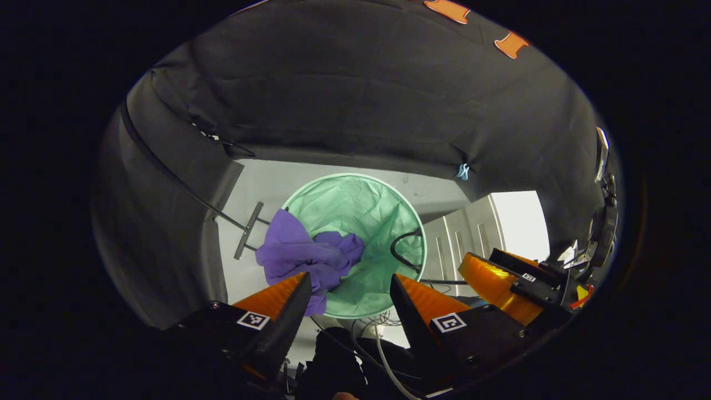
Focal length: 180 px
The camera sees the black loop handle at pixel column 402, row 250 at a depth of 0.43 m.
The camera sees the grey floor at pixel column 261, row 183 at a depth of 0.81 m.
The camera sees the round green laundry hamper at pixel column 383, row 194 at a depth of 0.46 m.
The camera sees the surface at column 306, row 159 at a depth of 0.85 m.
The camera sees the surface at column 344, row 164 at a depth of 0.91 m.
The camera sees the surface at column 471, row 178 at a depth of 1.07 m.
